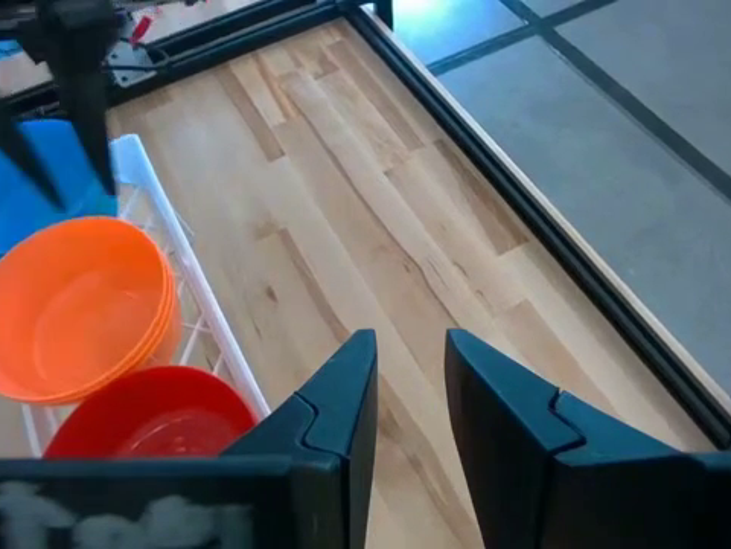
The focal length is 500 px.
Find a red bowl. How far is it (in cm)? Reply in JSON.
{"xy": [165, 414], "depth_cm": 29.7}
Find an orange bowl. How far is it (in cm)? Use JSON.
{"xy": [73, 317], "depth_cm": 33.7}
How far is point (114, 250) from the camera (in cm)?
33.3
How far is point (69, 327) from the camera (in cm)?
33.4
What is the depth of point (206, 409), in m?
0.294
